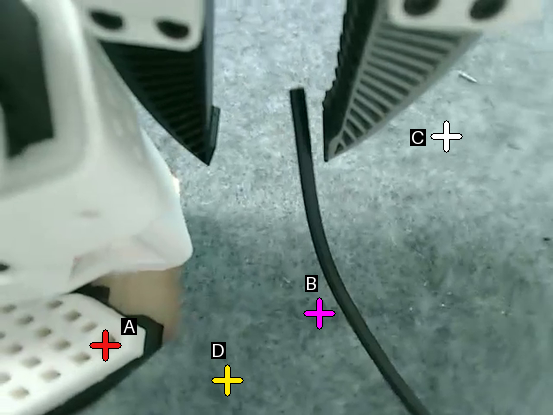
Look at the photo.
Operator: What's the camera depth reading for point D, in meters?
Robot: 0.142
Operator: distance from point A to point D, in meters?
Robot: 0.044
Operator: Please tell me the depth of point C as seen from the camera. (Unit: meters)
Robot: 0.167
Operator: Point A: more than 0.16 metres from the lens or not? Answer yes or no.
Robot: no
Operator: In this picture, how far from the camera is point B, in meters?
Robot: 0.146
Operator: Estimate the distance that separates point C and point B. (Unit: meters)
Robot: 0.092
